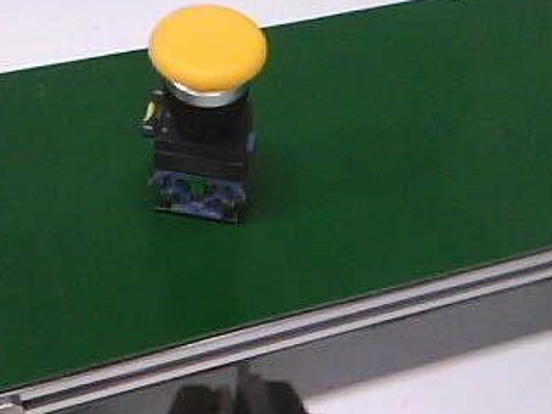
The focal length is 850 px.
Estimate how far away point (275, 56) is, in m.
0.384
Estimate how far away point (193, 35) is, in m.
0.265
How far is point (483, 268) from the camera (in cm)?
32.2
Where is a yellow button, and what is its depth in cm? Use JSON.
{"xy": [207, 48], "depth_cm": 26.3}
